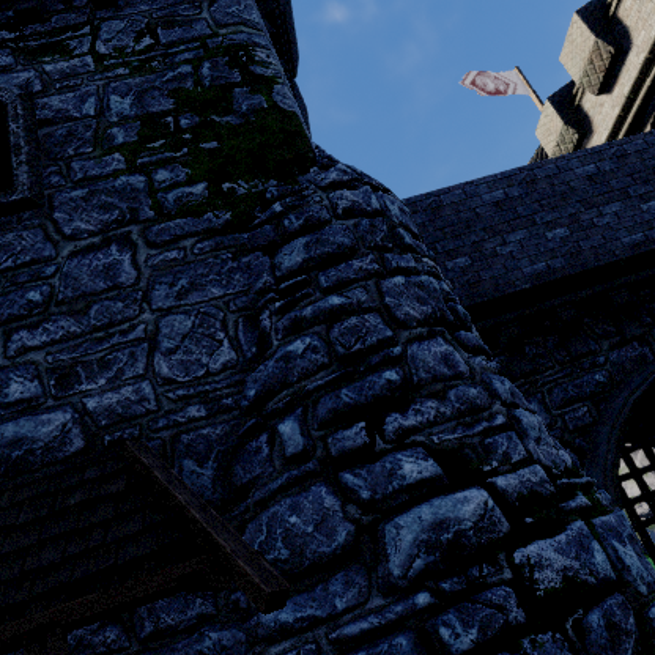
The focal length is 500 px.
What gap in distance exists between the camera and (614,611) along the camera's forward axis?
2968 mm

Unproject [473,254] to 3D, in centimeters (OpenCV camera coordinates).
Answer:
(254, -122, 869)

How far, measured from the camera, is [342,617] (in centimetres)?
319

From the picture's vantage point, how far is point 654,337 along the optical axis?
318 inches

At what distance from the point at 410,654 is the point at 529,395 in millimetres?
5700

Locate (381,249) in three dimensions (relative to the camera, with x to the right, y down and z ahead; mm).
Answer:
(590, -783, 5358)

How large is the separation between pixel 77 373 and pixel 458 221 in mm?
6649

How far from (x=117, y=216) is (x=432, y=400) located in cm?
407

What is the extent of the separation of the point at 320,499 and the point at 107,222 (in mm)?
4008

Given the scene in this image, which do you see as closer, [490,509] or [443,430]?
[490,509]

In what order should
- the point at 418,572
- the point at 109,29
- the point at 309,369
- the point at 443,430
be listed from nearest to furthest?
the point at 418,572 < the point at 443,430 < the point at 309,369 < the point at 109,29

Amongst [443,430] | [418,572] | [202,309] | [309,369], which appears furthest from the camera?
[202,309]

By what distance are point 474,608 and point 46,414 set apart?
4.07m

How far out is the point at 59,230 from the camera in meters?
5.93

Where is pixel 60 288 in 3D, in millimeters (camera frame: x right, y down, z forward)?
(-2695, -349, 5527)

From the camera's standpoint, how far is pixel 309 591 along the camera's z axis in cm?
341

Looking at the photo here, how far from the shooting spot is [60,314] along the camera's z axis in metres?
5.37

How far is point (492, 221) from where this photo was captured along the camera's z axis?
9011 millimetres

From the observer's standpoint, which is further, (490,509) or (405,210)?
(405,210)

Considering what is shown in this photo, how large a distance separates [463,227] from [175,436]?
643cm

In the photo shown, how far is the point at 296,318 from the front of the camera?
484 cm

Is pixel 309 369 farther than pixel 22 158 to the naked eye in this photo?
No

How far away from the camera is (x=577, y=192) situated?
916 centimetres
